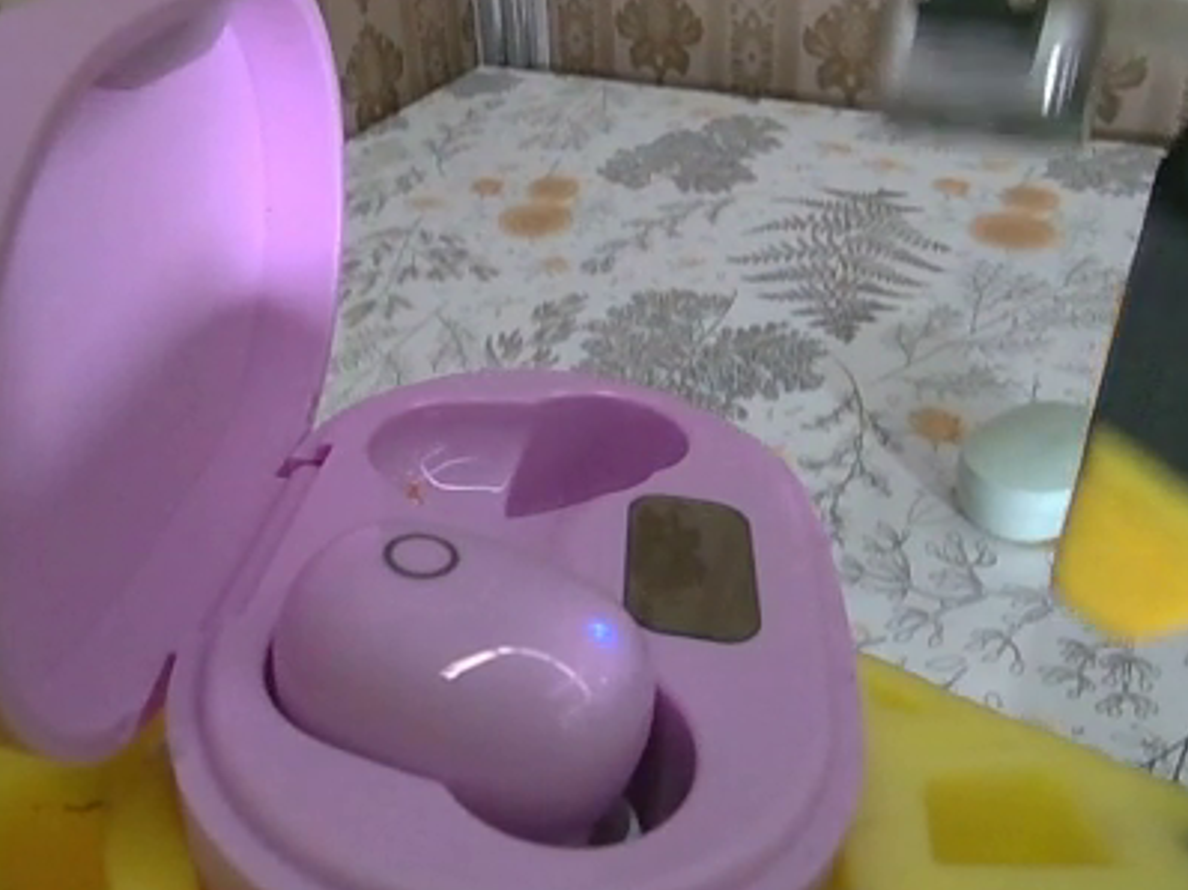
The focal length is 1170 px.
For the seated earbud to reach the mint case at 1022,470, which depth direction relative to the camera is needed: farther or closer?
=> farther
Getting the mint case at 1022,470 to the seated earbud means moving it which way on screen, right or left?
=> left
